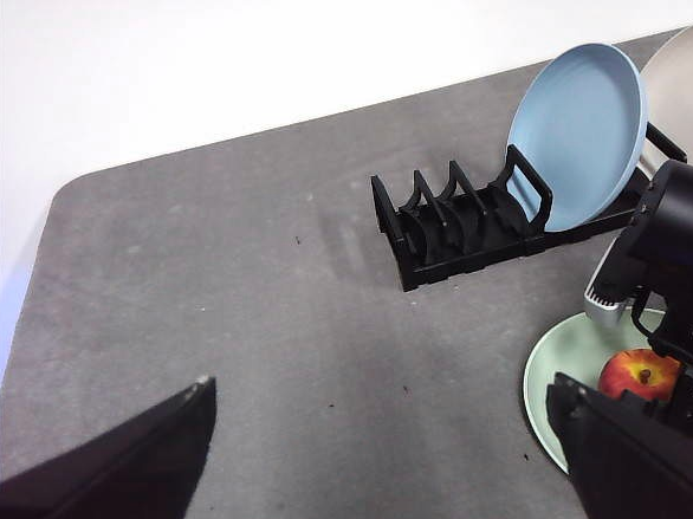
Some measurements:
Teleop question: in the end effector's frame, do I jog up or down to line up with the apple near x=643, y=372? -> The gripper should go down.
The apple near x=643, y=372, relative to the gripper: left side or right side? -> It's right for the apple near x=643, y=372.
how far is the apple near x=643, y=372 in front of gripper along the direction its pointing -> Looks like 0.283 metres.
